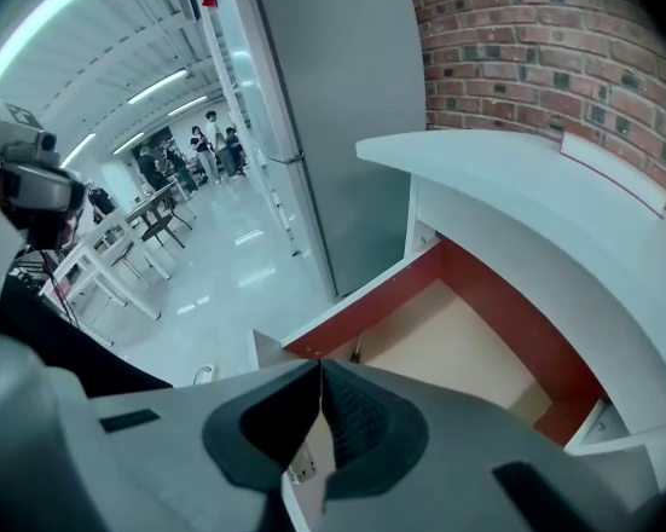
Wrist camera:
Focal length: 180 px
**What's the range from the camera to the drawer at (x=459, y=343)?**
Estimated at 23.3 centimetres.

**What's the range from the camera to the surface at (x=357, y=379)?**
Estimated at 8.1 centimetres.

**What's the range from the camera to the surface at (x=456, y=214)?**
Estimated at 14.9 centimetres.

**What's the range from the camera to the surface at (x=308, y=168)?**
Estimated at 48.7 centimetres.

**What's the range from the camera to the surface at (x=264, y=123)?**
Estimated at 43.2 centimetres.

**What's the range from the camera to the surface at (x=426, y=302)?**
Estimated at 29.1 centimetres.

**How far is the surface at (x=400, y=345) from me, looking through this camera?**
Its depth is about 26.8 centimetres.

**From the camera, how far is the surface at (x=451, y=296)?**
Its depth is about 27.8 centimetres.

